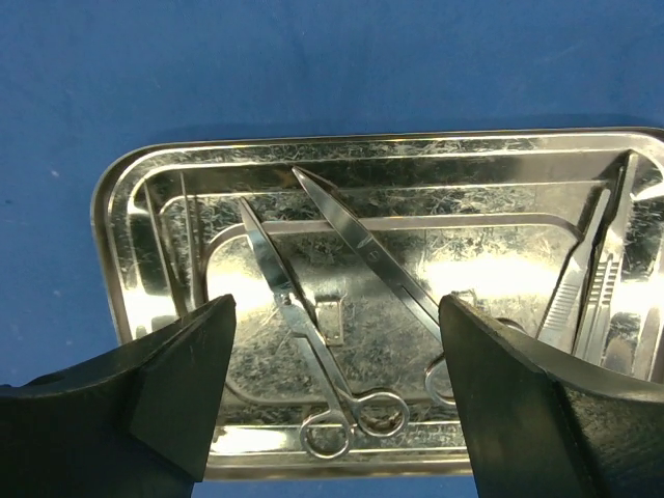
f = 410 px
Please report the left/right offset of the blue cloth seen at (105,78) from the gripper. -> Left by 3.5 inches.
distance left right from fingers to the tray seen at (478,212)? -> Right by 2.3 inches.
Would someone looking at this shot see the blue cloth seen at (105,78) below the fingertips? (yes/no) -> No.
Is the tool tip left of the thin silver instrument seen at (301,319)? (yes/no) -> No.
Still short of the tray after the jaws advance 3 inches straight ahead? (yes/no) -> No.
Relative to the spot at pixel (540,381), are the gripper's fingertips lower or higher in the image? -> Higher.
